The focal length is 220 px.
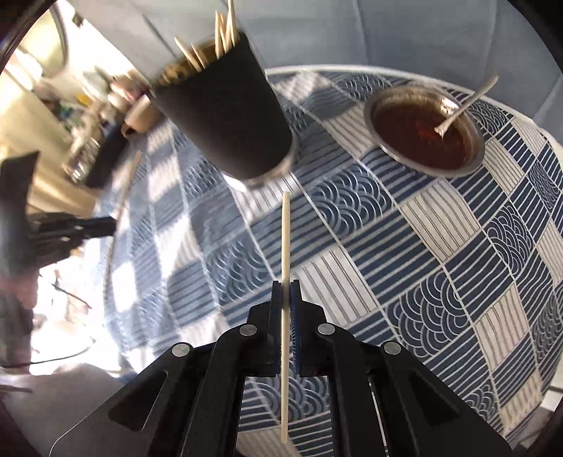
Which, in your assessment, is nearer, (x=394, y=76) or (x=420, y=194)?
(x=420, y=194)

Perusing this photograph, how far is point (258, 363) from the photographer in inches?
2.60

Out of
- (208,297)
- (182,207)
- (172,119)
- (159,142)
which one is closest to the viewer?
(172,119)

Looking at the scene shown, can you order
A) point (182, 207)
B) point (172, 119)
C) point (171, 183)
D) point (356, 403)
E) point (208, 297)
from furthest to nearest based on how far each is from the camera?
point (171, 183) > point (182, 207) > point (208, 297) > point (172, 119) > point (356, 403)

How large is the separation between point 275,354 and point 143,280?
1.007ft

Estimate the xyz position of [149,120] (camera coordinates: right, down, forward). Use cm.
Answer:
(-33.5, -28.9, 42.0)

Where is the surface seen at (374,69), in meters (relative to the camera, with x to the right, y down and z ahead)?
(0.160, -0.281, 0.265)

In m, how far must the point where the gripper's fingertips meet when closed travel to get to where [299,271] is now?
0.087

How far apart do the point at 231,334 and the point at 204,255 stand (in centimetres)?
20.2

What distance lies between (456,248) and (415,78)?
288 millimetres

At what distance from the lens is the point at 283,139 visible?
0.231 metres

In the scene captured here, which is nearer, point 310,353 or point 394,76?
point 310,353

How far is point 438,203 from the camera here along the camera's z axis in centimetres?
18.5

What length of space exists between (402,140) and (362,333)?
21.0cm

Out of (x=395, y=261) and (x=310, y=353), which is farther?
(x=395, y=261)

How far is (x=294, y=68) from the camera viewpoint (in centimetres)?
32.8

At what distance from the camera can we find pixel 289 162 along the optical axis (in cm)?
25.6

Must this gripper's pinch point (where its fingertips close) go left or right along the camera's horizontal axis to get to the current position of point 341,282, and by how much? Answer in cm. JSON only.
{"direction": "right", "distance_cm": 5.6}

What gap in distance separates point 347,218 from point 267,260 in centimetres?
9.4

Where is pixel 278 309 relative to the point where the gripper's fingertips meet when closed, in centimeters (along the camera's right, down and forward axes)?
(-0.2, -0.3, -3.6)

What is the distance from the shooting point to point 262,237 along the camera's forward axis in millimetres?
241

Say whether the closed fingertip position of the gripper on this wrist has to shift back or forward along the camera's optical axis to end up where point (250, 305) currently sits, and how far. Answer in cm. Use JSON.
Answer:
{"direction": "forward", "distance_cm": 9.1}

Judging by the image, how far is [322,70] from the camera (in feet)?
1.005

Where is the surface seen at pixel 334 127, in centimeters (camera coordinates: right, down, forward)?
(7.1, -14.3, 25.9)

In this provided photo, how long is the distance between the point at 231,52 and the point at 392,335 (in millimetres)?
276

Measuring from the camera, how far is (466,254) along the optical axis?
159 millimetres

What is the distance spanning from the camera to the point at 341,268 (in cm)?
20.2
